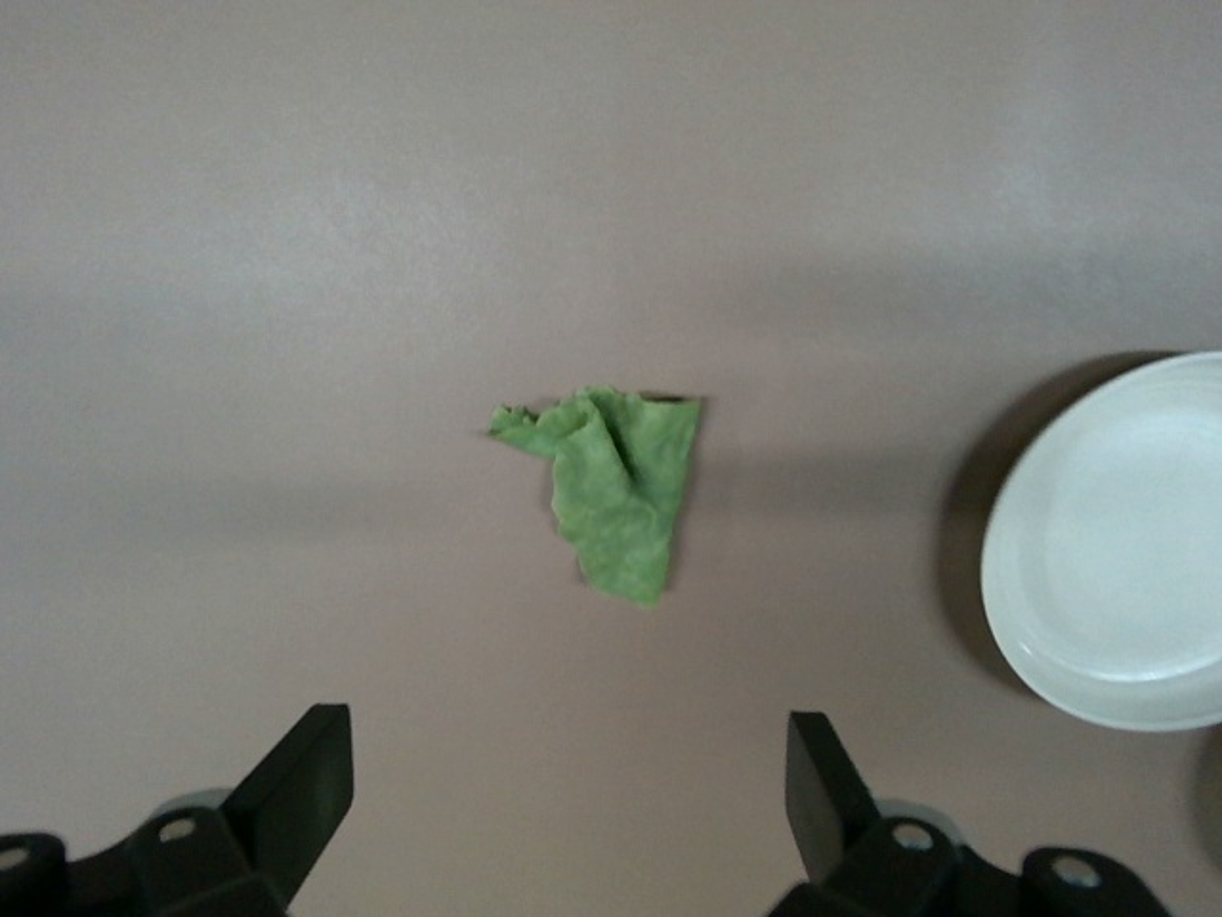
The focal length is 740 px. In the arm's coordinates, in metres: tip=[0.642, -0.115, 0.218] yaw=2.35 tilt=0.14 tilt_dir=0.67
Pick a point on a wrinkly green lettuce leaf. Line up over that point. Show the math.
Wrinkly green lettuce leaf: at (617, 447)
Going straight down, the gripper lands at: (602, 499)
Gap right in the picture: about 0.008 m
Gap up in the picture: about 0.024 m
Picture right, in the arm's axes = (cos(yaw), sin(yaw)) = (cos(2.35), sin(2.35)) = (-0.703, 0.711)
Picture up, in the arm's axes = (-sin(yaw), cos(yaw)) = (-0.711, -0.703)
Move = gap right * picture right + gap up * picture up = 0.008 * (-0.703, 0.711) + 0.024 * (-0.711, -0.703) = (-0.023, -0.011) m
New position = tip + move = (0.642, -0.115) + (-0.023, -0.011) = (0.619, -0.126) m
Distance to move = sqrt((-0.023)^2 + (-0.011)^2) = 0.025 m
Lined up before moving (within 0.02 m)? 0.025 >= 0.02, so no
